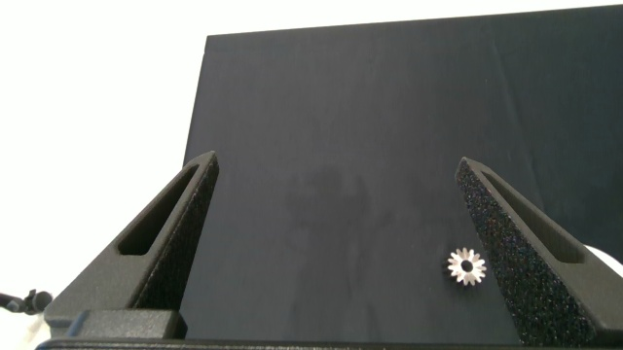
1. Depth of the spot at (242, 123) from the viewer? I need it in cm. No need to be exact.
60
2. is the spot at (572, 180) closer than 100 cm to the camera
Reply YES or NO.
YES.
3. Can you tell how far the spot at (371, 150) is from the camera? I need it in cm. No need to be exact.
56
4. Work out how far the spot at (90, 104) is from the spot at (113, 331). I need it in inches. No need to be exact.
30
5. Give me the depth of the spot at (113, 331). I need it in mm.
63
